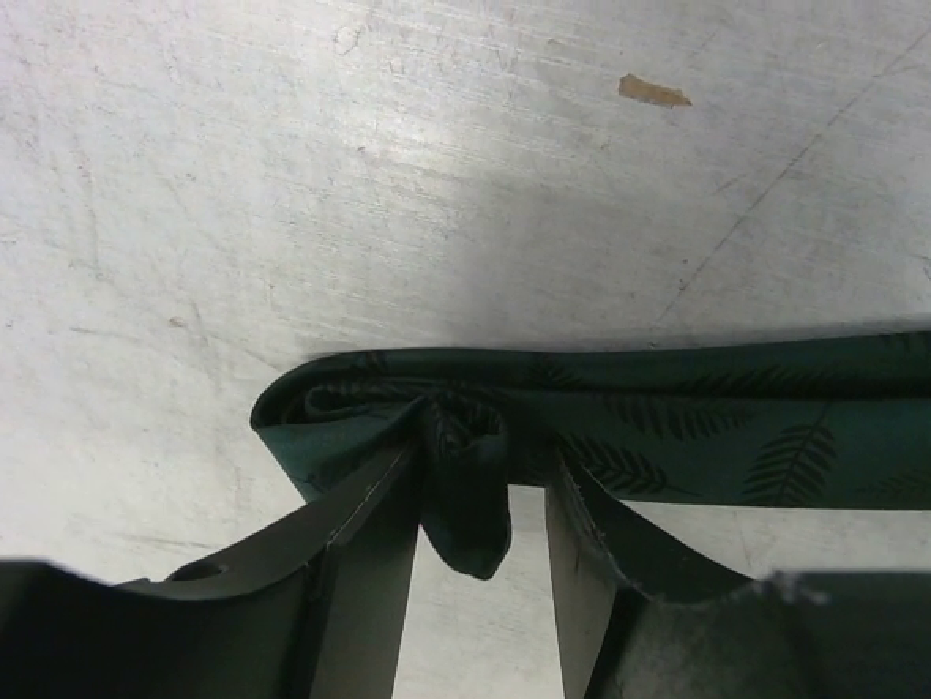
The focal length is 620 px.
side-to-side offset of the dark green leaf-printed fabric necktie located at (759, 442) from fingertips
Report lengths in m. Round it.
It comes to 0.06 metres right.

